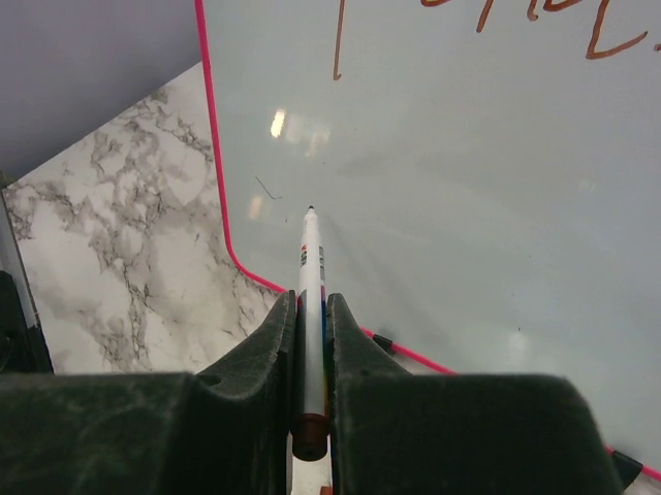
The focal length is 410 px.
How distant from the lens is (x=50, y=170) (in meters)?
0.501

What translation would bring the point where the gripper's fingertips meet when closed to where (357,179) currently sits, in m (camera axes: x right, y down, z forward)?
(0.019, -0.058, 0.074)

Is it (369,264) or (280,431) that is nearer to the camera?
(280,431)

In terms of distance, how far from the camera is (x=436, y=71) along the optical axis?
0.565ft

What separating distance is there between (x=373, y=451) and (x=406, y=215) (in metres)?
0.192

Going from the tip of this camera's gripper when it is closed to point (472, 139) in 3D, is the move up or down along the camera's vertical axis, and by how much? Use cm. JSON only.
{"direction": "up", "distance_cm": 6.9}

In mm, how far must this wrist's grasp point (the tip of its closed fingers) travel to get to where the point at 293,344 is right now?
47

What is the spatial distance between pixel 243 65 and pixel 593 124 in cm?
17.7

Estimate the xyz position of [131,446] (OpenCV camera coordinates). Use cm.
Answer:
(-1.6, 1.5, 3.1)

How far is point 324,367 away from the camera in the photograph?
104 mm

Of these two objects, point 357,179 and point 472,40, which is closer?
point 472,40

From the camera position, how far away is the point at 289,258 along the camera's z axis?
288mm

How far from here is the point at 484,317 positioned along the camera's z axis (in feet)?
0.724

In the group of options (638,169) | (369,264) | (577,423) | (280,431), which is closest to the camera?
(577,423)

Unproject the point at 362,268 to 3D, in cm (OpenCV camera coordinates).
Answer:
(1.8, 1.1, 25.4)

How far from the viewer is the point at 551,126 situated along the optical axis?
15.8cm

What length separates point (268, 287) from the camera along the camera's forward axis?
1.129ft

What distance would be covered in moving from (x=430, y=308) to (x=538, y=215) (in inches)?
3.40

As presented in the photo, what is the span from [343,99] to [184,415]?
19.0 centimetres

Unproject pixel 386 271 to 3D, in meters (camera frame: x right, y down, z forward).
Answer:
(0.032, 0.013, 0.244)

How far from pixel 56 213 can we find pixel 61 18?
229 millimetres

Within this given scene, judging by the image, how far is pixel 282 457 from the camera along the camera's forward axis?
0.083 m

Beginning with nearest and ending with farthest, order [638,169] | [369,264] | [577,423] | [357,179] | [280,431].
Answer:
[577,423]
[280,431]
[638,169]
[357,179]
[369,264]

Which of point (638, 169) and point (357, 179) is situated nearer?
point (638, 169)

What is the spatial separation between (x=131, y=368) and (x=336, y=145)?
0.257 m

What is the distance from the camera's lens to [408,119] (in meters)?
0.190

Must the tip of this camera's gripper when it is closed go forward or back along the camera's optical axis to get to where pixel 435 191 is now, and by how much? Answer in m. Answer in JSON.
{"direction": "forward", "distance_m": 0.051}
